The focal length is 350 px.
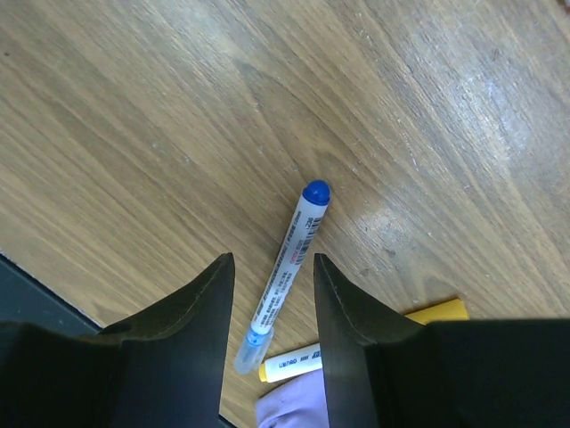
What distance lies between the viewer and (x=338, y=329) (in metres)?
0.079

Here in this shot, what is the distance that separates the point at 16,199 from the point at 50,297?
0.072 metres

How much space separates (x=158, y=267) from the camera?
0.189m

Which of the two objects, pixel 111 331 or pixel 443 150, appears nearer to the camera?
pixel 111 331

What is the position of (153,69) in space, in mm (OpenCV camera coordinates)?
(-52, -57, 134)

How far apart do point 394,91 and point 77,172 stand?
0.146 meters

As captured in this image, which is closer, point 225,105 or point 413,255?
point 225,105

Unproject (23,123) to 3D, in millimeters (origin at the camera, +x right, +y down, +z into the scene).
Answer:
(-119, -42, 156)

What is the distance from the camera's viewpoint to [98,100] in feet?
0.474

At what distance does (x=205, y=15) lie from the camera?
12.2 cm

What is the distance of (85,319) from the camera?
0.225m

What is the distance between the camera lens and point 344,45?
12.0 centimetres

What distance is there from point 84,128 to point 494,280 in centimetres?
19.7

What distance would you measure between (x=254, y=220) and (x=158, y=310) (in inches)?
3.15

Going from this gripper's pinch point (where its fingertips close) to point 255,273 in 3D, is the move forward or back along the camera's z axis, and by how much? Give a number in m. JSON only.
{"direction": "forward", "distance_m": 0.031}

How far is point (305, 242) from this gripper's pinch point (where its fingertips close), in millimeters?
16

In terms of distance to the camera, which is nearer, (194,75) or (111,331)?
(111,331)

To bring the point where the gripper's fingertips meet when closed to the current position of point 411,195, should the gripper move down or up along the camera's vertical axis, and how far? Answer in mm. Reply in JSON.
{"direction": "up", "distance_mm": 28}

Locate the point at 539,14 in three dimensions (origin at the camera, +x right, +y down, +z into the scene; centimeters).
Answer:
(7.8, -6.2, 10.7)

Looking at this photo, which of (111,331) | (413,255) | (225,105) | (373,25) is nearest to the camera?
(111,331)

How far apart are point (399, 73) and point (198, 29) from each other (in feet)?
0.241

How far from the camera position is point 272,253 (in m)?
0.172

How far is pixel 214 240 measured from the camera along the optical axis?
17.3 cm

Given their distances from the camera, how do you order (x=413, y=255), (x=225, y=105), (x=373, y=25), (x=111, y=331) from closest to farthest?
(x=111, y=331)
(x=373, y=25)
(x=225, y=105)
(x=413, y=255)

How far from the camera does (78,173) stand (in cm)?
16.5

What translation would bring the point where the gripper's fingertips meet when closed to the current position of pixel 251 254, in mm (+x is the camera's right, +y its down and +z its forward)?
(-12, 0, 25)

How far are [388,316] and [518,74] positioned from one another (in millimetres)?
96
